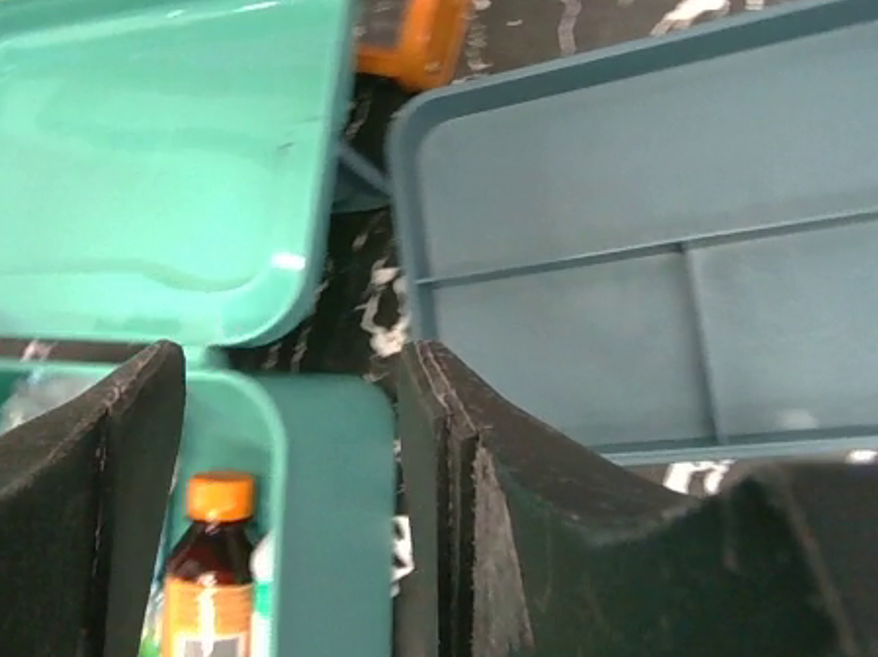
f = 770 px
**Does the orange cap at [219, 495] have a width smaller than 3 inches?**
Yes.

**in the photo, does the orange cap at [219, 495] have to go down or up to get to the bottle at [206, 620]?**
Down.

